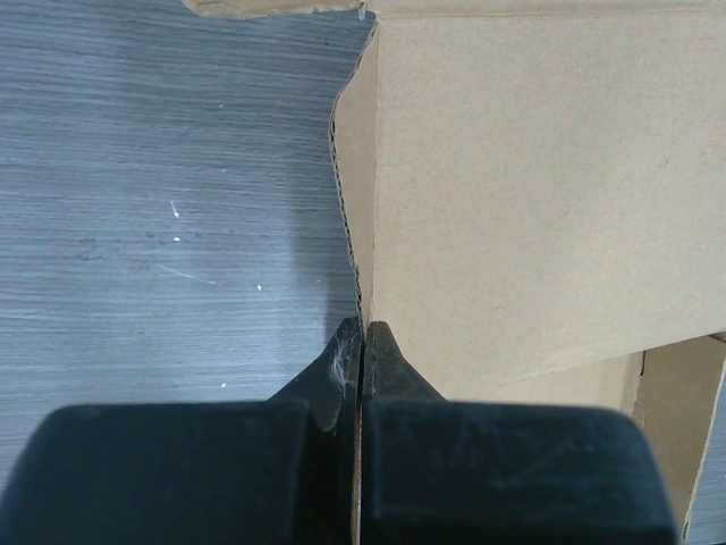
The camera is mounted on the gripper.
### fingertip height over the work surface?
13.2 cm

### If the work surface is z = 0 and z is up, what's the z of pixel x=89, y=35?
0.0 cm

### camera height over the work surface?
26.4 cm

